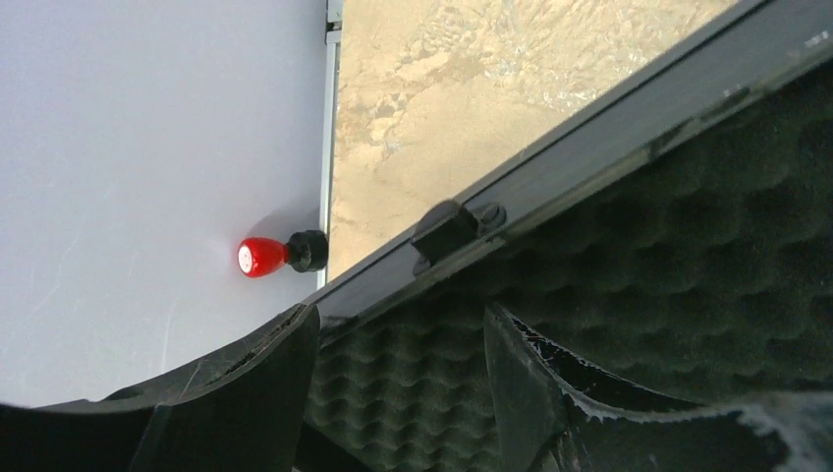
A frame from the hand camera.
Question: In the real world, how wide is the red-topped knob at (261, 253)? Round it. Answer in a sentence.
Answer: The true width of the red-topped knob at (261, 253) is 4 centimeters.

